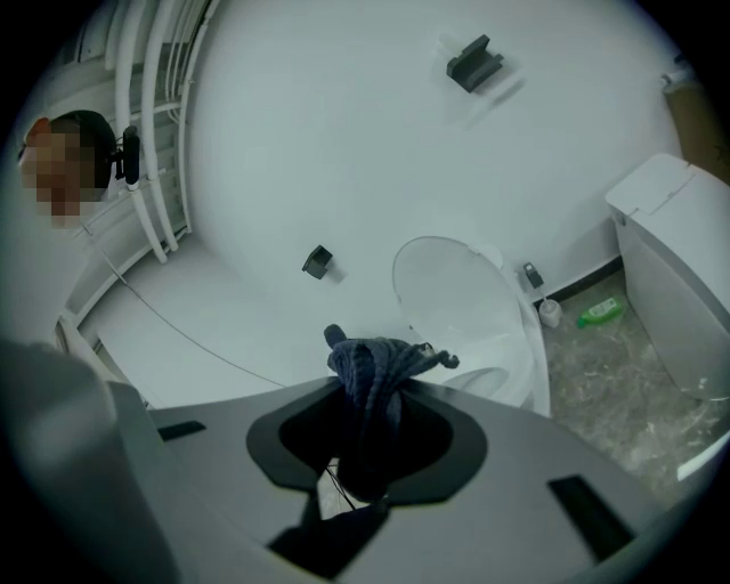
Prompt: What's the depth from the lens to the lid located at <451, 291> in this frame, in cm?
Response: Approx. 48.6 centimetres.

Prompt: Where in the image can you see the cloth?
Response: <371, 371>

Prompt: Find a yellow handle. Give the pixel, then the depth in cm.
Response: I don't see any yellow handle in this image.

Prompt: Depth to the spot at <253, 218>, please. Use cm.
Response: Approx. 100.2 centimetres.

